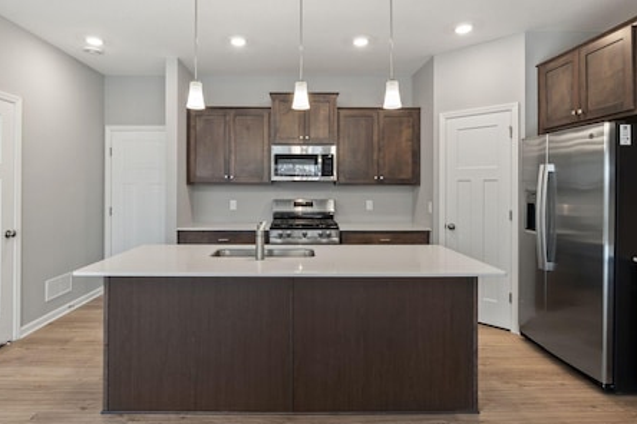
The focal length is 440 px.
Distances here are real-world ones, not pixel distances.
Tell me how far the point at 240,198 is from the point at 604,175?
3.77 metres

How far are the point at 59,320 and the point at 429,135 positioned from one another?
4.17 meters

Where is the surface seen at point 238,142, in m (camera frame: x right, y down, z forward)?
(-0.92, -0.80, 5.03)

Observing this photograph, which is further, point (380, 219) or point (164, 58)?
point (380, 219)

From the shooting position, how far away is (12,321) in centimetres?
369

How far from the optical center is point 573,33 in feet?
12.8

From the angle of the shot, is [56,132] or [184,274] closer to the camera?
[184,274]

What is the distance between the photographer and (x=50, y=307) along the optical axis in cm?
423

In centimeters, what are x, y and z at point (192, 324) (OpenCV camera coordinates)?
(-72, 64, 254)

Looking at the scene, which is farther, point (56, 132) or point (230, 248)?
point (56, 132)

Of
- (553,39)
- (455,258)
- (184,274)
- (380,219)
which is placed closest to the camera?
(184,274)

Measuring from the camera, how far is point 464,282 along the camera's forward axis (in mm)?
2582

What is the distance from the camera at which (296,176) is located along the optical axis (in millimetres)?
5046

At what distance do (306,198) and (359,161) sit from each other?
82cm

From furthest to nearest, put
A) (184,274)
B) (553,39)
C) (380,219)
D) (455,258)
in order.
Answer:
(380,219)
(553,39)
(455,258)
(184,274)

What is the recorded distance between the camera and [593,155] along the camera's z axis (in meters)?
2.90

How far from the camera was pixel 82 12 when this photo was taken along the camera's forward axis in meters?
3.34

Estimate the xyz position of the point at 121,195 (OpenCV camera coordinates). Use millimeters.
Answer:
(-2365, -203, 5227)

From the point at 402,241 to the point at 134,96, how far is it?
3589 millimetres

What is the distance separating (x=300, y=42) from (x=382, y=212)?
7.79 ft

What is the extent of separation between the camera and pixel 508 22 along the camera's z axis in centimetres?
364

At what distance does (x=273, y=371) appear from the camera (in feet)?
8.45

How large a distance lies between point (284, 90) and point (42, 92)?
8.46 ft
